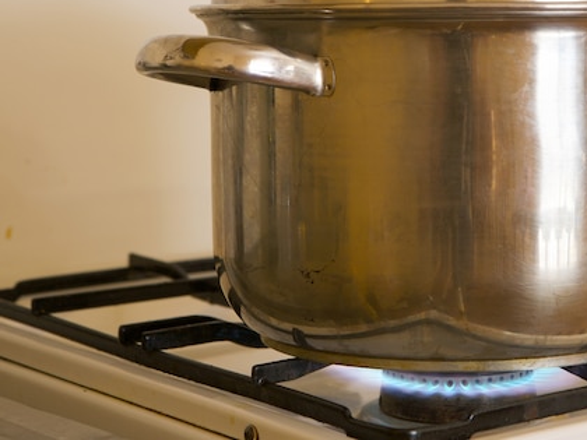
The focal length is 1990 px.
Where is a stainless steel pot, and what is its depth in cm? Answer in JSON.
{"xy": [452, 150], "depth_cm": 92.1}
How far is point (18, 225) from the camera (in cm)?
129.3
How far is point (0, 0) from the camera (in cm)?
127.0
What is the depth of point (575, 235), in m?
0.94
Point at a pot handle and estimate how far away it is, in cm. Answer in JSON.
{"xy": [234, 64], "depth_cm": 91.0}
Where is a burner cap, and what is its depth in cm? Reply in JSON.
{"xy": [449, 394], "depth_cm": 97.5}
